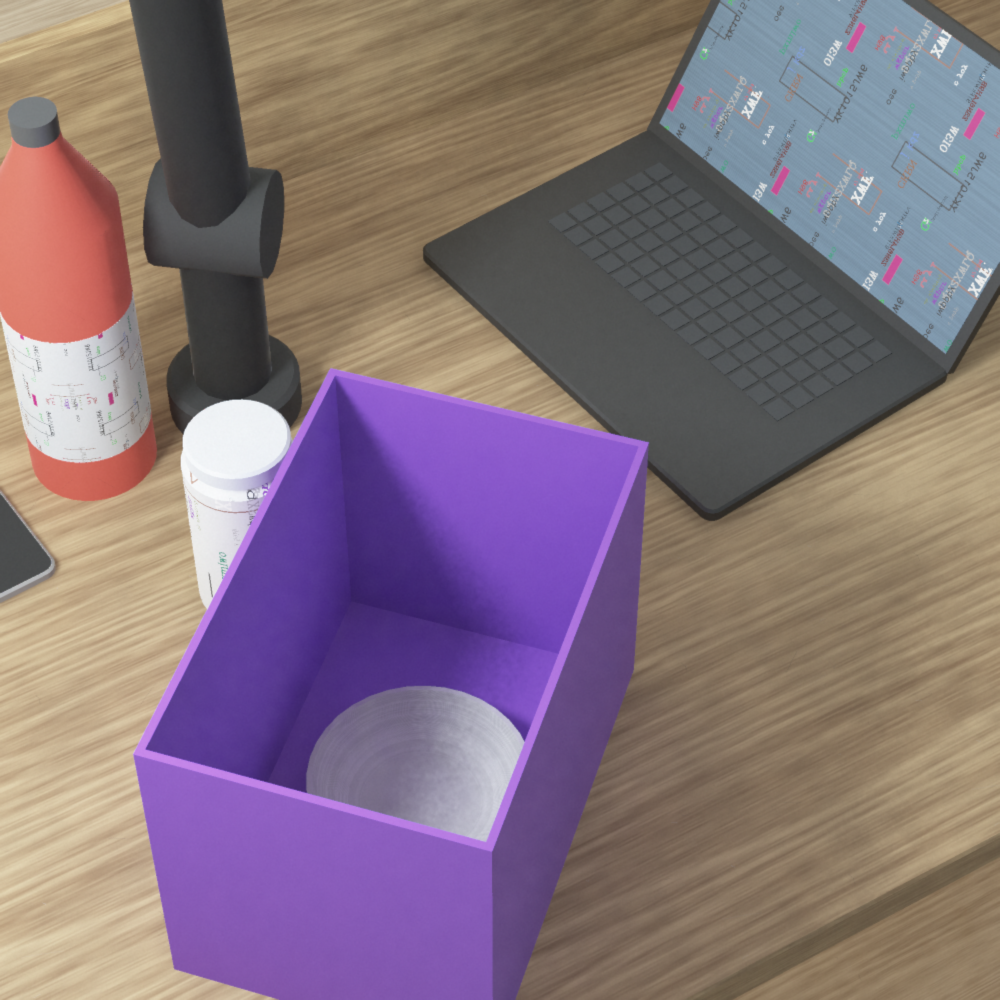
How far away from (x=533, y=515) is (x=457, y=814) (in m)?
0.19

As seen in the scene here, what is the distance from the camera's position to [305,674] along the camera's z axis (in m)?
1.60

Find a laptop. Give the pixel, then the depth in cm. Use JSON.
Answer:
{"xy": [762, 243], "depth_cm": 188.7}

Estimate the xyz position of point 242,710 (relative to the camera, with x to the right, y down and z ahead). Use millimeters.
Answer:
(-153, 125, 1481)

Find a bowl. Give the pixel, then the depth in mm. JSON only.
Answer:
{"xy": [419, 758], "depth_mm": 1579}

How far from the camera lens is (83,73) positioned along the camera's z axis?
177.6 centimetres

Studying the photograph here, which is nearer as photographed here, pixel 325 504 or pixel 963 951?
pixel 325 504

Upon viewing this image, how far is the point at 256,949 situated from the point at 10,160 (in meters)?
0.51

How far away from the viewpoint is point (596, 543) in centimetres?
154.4

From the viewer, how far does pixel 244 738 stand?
149.9cm

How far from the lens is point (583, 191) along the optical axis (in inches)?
75.80

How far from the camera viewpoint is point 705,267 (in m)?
1.87

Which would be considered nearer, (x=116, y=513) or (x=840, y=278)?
(x=116, y=513)

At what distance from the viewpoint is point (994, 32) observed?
2073 millimetres

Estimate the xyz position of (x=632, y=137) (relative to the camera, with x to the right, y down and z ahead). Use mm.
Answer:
(105, -287, 1970)

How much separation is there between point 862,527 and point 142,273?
57.8 cm

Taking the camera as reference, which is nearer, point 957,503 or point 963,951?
point 957,503

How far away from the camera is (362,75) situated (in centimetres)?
191.8

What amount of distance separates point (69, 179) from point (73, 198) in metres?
0.01
